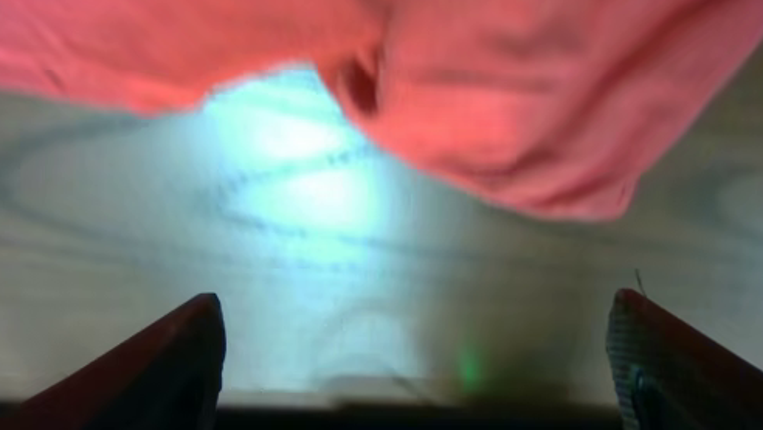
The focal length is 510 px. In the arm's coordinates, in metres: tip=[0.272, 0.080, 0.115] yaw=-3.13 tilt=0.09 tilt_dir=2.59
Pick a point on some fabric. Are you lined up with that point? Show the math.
Fabric: pixel (526, 11)
Spot straight below the gripper: (391, 89)
Offset right in the image: about 0.052 m
Offset up in the image: about 0.032 m
Image right, in the arm's axes = (cos(yaw), sin(yaw)) = (cos(-3.13), sin(-3.13)) = (-1.000, -0.012)
Image up, in the arm's axes = (-sin(yaw), cos(yaw)) = (0.012, -1.000)
Move = offset right * image right + offset up * image up = 0.052 * (-1.000, -0.012) + 0.032 * (0.012, -1.000) = (-0.052, -0.033) m
Goal = tip + move = (0.272, 0.080) + (-0.052, -0.033) = (0.220, 0.047) m
Distance to move = sqrt((-0.052)^2 + (-0.033)^2) = 0.062 m
Lined up (within 0.02 m)? 0.062 >= 0.02, so no
